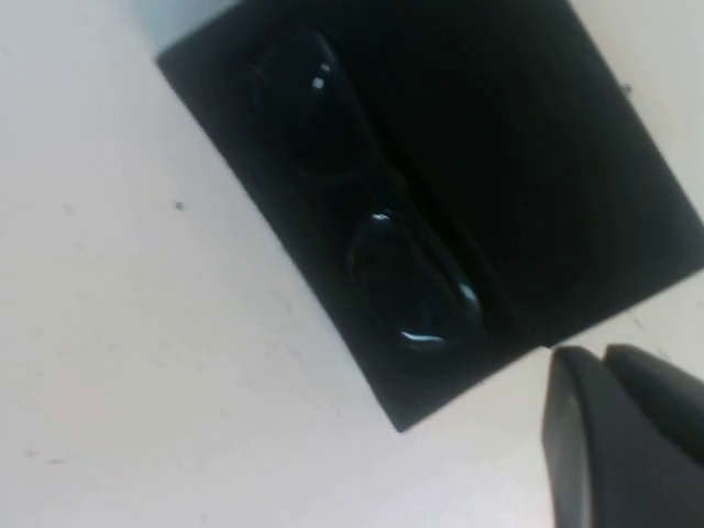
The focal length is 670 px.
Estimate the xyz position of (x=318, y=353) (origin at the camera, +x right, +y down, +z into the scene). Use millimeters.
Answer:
(-13, 32, 286)

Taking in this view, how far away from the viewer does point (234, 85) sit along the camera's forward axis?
0.809 feet

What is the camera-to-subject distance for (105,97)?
0.925ft

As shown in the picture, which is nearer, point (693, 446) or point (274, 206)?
point (693, 446)

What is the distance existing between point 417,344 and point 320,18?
125 millimetres

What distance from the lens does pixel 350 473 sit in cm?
29.2

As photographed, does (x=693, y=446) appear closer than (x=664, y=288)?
Yes

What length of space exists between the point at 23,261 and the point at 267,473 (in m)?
0.14

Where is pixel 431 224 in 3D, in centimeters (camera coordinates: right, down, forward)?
(3.1, -2.0, 24.9)

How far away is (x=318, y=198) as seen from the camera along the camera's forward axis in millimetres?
252

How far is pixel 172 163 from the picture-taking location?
0.28m

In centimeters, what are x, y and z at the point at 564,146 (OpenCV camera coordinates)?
(7.6, -4.6, 23.7)

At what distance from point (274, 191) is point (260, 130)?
0.076 ft

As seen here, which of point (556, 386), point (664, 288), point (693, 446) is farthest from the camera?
point (664, 288)

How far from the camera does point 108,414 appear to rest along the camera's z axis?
0.29m

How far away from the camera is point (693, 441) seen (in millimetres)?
90

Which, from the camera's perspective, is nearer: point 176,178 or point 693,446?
point 693,446

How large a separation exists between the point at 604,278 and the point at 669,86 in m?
0.10

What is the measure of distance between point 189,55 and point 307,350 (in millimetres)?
126

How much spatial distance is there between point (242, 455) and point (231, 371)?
37mm

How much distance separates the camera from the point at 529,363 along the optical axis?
0.29 m

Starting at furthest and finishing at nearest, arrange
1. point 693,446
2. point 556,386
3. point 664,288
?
point 664,288
point 556,386
point 693,446

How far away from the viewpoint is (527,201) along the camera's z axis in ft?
0.79
